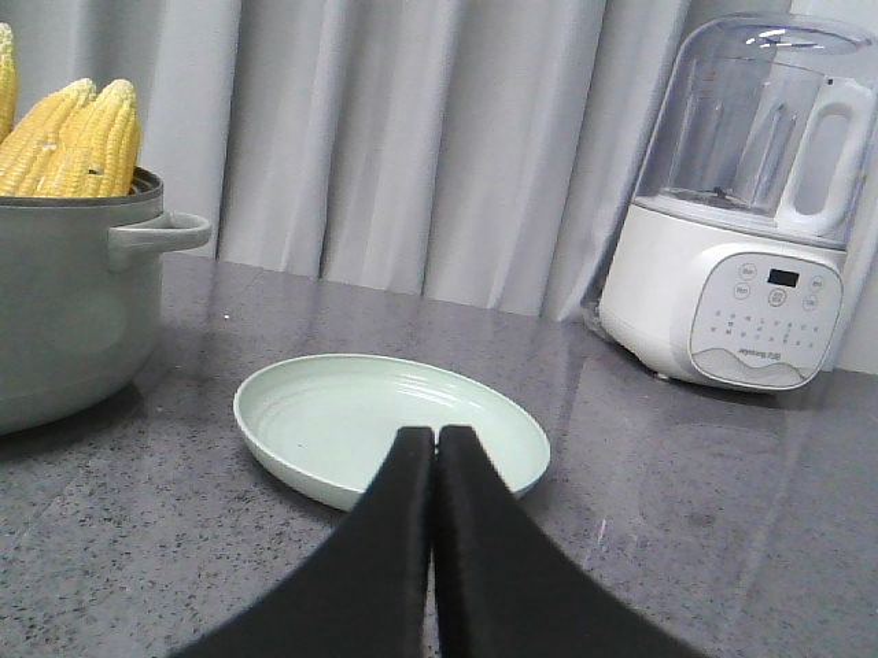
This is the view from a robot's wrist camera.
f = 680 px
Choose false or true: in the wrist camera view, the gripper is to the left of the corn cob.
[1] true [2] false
[2]
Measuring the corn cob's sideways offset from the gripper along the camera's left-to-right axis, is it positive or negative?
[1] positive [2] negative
[2]
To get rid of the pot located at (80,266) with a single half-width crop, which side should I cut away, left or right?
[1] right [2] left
[2]
